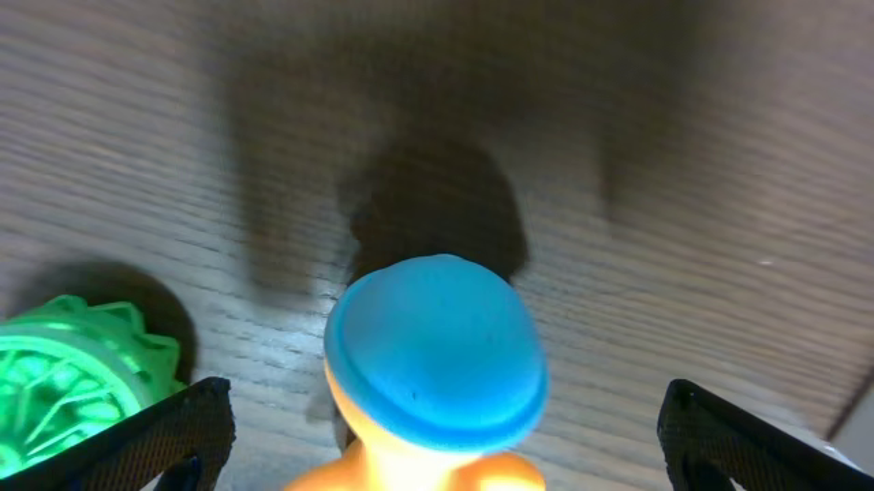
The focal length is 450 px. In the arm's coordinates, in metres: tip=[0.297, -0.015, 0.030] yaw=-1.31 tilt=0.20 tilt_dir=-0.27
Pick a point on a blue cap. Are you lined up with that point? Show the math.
Blue cap: pixel (434, 353)
Where the gripper would land: (435, 403)
Gap right in the picture ~ 0.000 m
Gap up in the picture ~ 0.011 m
Picture right, in the arm's axes = (cos(yaw), sin(yaw)) = (cos(-1.31), sin(-1.31)) = (0.258, -0.966)
Picture up, in the arm's axes = (-sin(yaw), cos(yaw)) = (0.966, 0.258)
Move = gap right * picture right + gap up * picture up = 0.000 * (0.258, -0.966) + 0.011 * (0.966, 0.258) = (0.011, 0.003) m
Goal = tip + move = (0.297, -0.015) + (0.011, 0.003) = (0.308, -0.012) m
Distance to move = sqrt(0.011**2 + 0.003**2) = 0.011 m
Lined up (within 0.02 m)? 0.011 < 0.02, so yes
